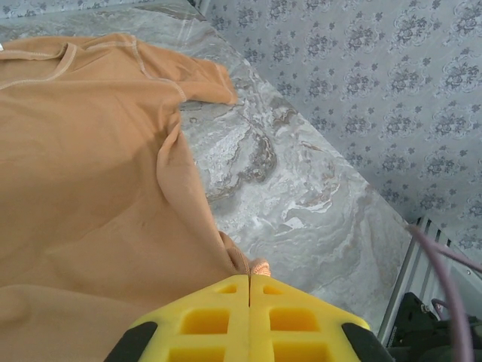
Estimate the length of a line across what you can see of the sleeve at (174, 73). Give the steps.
Real size ≈ 16.7 cm
Edge pixels: (142, 64), (234, 90)
Apparent size = √((234 − 142)² + (90 − 64)²) = 96 px
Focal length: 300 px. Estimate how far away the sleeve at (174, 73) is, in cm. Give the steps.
Distance from the camera = focal length × real size / apparent size = 300 × 16.7 / 96 = 52.2 cm
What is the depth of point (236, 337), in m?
0.059
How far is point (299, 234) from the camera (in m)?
0.464
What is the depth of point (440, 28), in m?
0.477
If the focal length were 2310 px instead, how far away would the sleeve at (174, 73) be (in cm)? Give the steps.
Distance from the camera = focal length × real size / apparent size = 2310 × 16.7 / 96 = 401.8 cm
